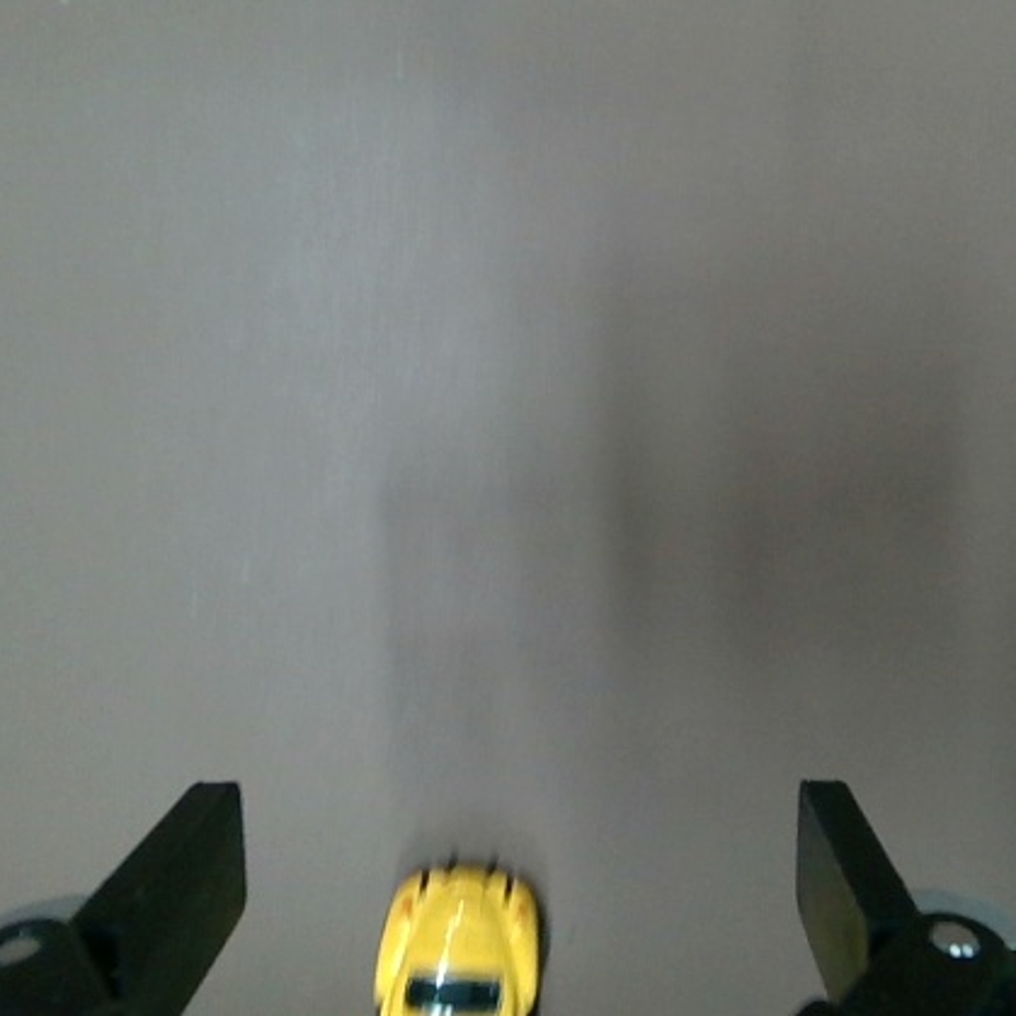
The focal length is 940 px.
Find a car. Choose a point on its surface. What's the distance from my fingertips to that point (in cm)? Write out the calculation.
Where the fingertips would meet: at (523, 799), depth ≈ 16.4 cm
Car: at (457, 951), depth ≈ 24.7 cm
Ahead = object depth - fingertip depth = 24.7 - 16.4 = 8.3 cm
Right of the fingertips ≈ -2.3 cm
Down from the fingertips ≈ 7.2 cm
Distance = sqrt(ahead^2 + right^2 + down^2) = sqrt(8.3^2 + (-2.3)^2 + 7.2^2) = 11.2 cm
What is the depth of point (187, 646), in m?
0.262
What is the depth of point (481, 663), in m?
0.265
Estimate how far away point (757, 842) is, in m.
0.271
